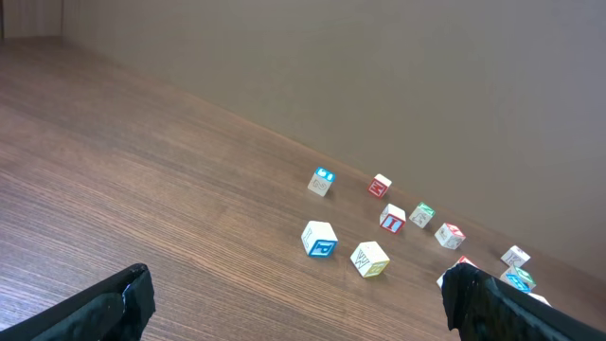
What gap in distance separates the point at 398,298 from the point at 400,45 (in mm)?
403

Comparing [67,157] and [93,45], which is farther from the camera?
[93,45]

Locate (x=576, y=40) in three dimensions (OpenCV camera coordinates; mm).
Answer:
(435, -210, 487)

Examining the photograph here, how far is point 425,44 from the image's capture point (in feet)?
1.701

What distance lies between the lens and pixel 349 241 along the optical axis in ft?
1.394

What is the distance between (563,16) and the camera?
0.475 m

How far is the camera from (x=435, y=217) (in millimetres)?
598

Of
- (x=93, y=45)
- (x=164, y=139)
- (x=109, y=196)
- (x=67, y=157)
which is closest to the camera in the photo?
(x=109, y=196)

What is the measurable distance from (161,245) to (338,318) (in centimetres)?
18.9

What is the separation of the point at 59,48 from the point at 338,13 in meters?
0.504

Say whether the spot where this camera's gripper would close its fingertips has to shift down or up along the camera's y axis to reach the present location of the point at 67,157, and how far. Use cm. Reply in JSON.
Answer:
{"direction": "up", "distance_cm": 4.9}

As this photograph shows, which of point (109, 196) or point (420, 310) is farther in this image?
point (420, 310)

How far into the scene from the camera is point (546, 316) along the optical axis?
0.062m

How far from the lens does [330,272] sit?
35.9 cm

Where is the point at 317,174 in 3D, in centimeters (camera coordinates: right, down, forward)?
(2.1, 0.5, 48.4)

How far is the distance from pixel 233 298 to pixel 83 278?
0.397 feet

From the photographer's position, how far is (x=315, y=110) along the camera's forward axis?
1.956 ft

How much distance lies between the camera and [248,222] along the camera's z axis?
374mm

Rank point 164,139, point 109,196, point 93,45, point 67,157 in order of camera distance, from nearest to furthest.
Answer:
point 109,196 < point 67,157 < point 164,139 < point 93,45

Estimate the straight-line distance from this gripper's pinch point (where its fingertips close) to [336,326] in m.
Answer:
0.240

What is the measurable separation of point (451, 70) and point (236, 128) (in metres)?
0.395

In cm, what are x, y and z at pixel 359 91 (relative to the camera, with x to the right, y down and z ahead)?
(10.2, -14.8, 56.9)

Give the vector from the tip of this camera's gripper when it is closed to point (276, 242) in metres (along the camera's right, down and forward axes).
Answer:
(-0.033, 0.050, 0.269)

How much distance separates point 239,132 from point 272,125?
3.34 inches

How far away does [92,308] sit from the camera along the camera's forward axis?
0.070 m

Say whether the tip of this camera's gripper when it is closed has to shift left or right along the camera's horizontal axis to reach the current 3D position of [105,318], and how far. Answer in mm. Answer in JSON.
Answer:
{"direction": "left", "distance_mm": 47}

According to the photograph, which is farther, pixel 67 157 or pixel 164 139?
pixel 164 139
